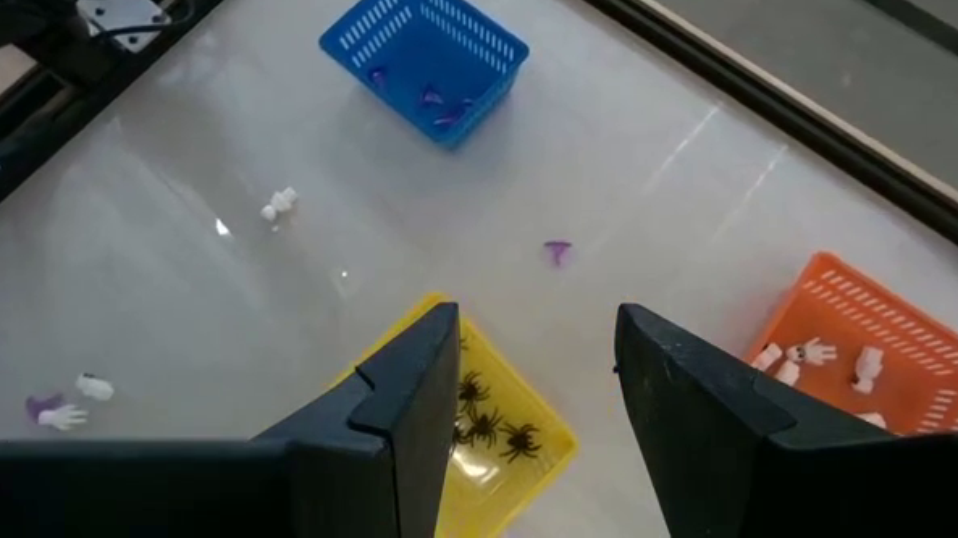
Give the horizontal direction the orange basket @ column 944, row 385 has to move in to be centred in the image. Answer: Left.
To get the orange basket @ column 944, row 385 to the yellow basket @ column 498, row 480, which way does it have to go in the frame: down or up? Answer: Down.
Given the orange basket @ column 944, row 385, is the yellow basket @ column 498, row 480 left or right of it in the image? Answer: Left.
